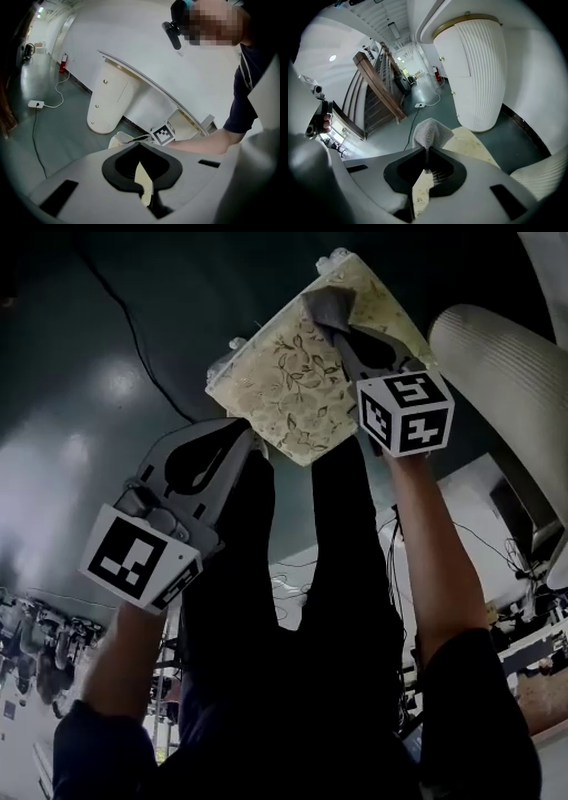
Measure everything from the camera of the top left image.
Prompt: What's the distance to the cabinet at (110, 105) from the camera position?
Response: about 503 millimetres

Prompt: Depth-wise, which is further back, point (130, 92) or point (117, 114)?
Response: point (117, 114)

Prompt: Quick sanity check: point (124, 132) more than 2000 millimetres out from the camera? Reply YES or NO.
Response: NO

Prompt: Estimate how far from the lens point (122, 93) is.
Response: about 467 millimetres

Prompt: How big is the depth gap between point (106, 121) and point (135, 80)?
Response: about 163 millimetres

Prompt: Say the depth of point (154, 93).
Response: about 870 millimetres

